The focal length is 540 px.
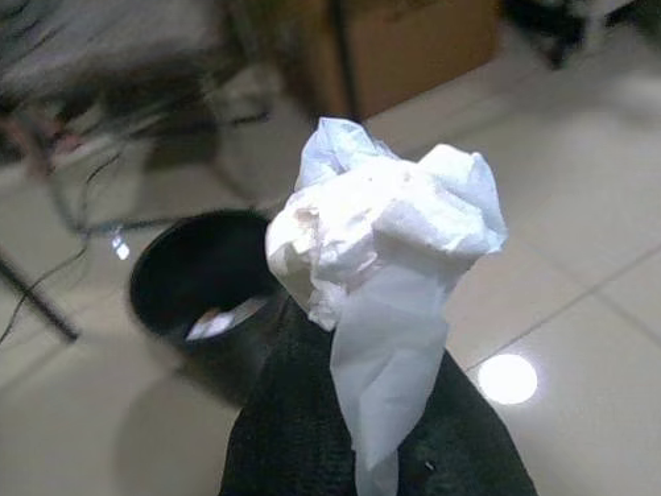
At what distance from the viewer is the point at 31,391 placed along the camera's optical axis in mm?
943

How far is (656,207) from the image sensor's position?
0.986 metres

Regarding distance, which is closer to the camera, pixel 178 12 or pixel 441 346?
pixel 441 346

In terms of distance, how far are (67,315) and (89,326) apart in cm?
6.5

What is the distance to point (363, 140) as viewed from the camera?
0.089 m

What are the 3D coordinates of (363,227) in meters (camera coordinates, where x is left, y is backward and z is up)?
(-0.004, -0.065, 0.002)

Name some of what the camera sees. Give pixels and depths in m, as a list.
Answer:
- crumpled white tissue [384, 226]: 0.064 m

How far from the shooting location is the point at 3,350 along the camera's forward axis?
1.018 metres

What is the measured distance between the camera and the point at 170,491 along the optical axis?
0.805 meters

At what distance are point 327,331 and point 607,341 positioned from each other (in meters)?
0.903

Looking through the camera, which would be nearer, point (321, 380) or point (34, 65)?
point (321, 380)

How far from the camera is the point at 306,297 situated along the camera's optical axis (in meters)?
0.072

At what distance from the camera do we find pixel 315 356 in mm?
66

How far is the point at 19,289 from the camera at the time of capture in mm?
866

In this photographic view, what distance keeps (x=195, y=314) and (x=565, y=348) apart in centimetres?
59.7

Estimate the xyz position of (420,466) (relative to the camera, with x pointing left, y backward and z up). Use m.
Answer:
(-0.010, -0.060, -0.025)
